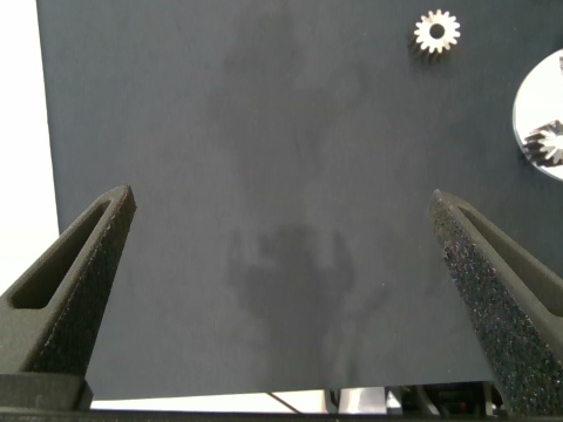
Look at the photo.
[INFO] the spot at pixel (94, 182) depth value: 0.418 m.
[INFO] the spot at pixel (487, 101) z-depth: 0.409 m.
[INFO] sensor-to-spot at pixel (411, 340) distance: 0.411 m.
